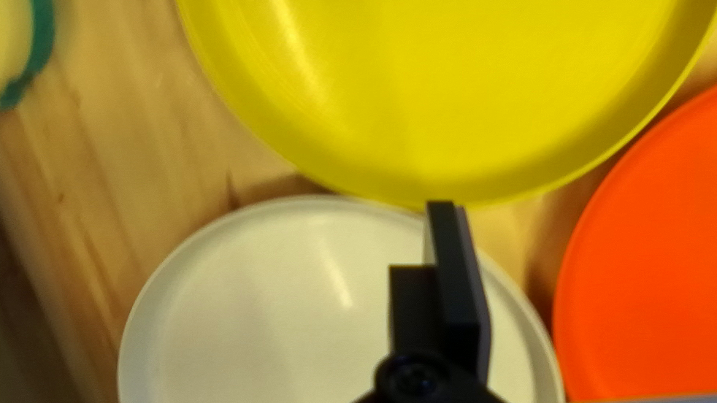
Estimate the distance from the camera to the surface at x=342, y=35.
383 millimetres
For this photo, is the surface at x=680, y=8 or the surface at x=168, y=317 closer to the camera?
The surface at x=680, y=8
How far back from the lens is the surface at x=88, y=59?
410 millimetres
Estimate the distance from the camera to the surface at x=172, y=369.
460 millimetres
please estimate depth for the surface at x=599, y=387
416 millimetres
